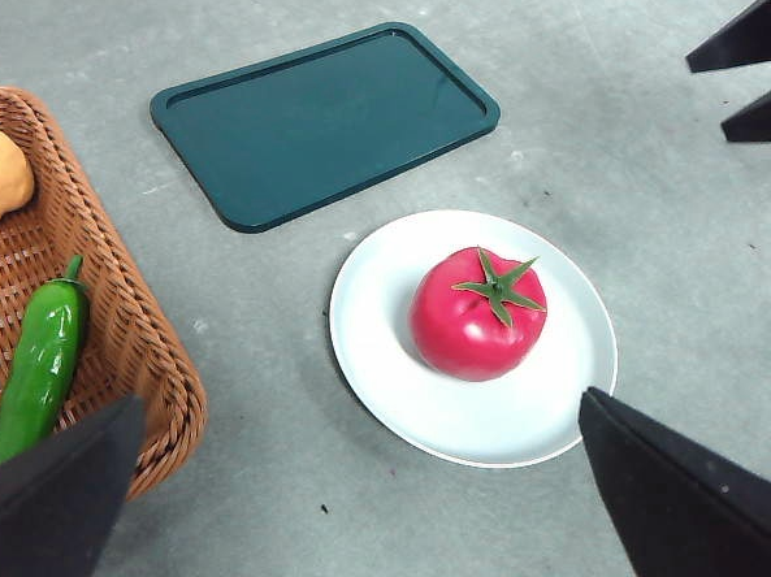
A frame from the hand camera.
- left or right to line up w/ the tomato? Reply in plain English.
- I'm going with right.
- Which way is the flat dark green tray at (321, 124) from the hand, and how far along each of the hand's axes (inches)? Reply in plain English.
- That's 1 inch to the left, 0 inches up and 16 inches forward.
- How far must you still advance to be level with the green pepper (inches)? Reply in plain English.
- 7 inches forward.
- what sideways move puts the gripper in line with the green pepper (inches)? Reply in plain English.
- From here, 7 inches to the left.
- How much more must the gripper move forward for its fingers to be level with the tomato (inches)? Reply in plain English.
- Something like 8 inches.
